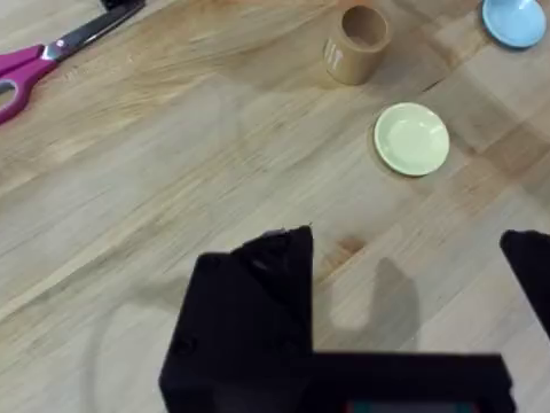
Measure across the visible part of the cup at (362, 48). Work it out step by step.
Actual span: about 5.4 cm
Edge pixels: (331, 32), (381, 58)
Apparent span = sqrt((381 - 331)^2 + (58 - 32)^2) = 56 px
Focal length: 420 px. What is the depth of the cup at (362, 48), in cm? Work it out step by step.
Distance = focal length * actual span / apparent span = 420 * 5.4 / 56 = 40.5 cm
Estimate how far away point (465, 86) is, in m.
0.463
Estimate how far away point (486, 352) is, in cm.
39.4
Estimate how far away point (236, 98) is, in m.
0.417
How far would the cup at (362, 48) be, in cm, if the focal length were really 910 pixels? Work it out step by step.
Distance = focal length * actual span / apparent span = 910 * 5.4 / 56 = 87.8 cm
